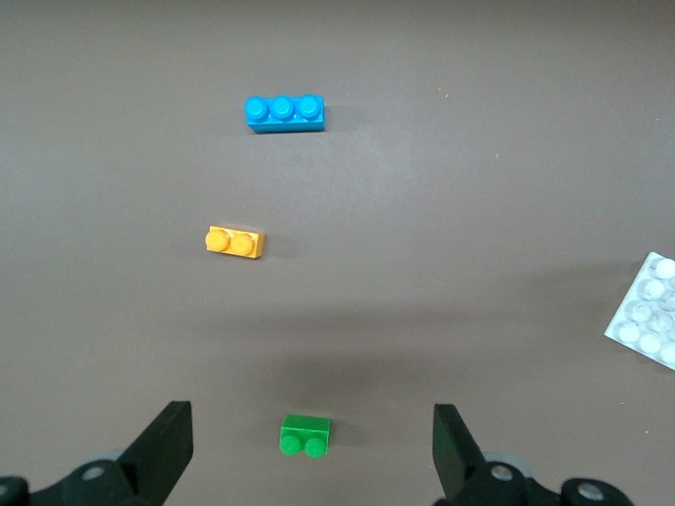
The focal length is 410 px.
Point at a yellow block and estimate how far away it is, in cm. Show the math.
Pixel: (230, 241)
Edge pixels: (205, 237), (262, 246)
Span in pixels = √((262 − 205)² + (246 − 237)²) = 58 px
True span ≈ 6.9 cm
Depth = focal length × true span / span in pixels = 410 × 6.9 / 58 = 48.8 cm
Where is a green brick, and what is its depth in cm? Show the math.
Pixel: (303, 432)
Edge pixels: (281, 433), (328, 439)
Span in pixels = √((328 − 281)² + (439 − 433)²) = 47 px
True span ≈ 6.2 cm
Depth = focal length × true span / span in pixels = 410 × 6.2 / 47 = 54.1 cm
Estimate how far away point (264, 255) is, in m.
0.549
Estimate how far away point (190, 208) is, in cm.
54.6
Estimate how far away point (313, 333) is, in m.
0.556
